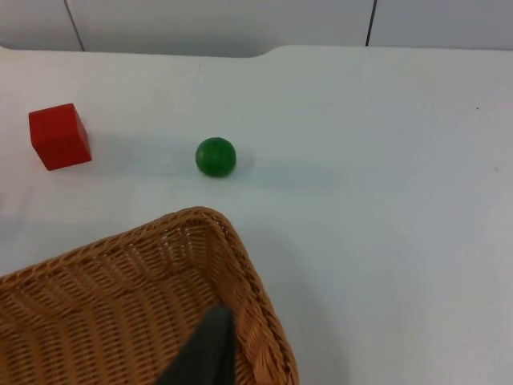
(1) Do you know how wide the green ball is (metres)? No need to be exact.
Solution: About 0.04 m.
(2) How far is the green ball @ (216, 156) from the red cube @ (59, 135) (metres)? No need to be exact.
Solution: About 0.17 m.
